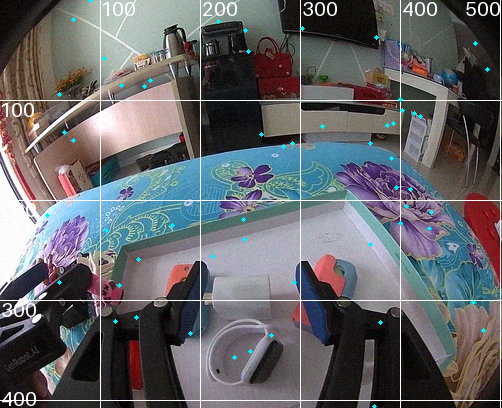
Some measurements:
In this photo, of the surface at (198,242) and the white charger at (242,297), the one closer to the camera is the white charger at (242,297).
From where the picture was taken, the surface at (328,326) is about 0.063 m away.
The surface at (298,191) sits 0.269 m from the camera.
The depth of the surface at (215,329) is 0.145 m.
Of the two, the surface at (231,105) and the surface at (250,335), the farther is the surface at (231,105).
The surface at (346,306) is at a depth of 0.069 m.
